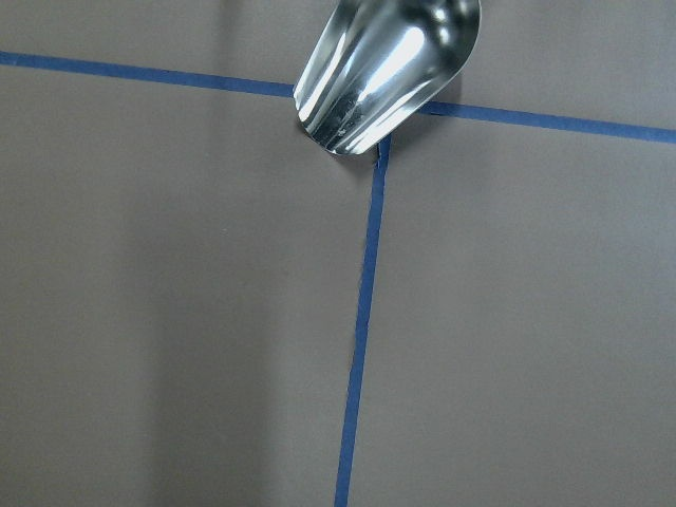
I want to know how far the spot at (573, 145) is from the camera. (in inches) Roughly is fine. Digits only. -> 15
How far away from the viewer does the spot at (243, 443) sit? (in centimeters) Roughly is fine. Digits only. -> 37
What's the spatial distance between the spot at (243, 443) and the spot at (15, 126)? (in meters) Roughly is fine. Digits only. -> 0.30
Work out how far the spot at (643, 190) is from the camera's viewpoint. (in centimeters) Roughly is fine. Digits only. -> 37
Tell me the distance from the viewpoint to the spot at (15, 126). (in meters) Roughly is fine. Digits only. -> 0.37
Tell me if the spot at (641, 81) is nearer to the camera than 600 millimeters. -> yes
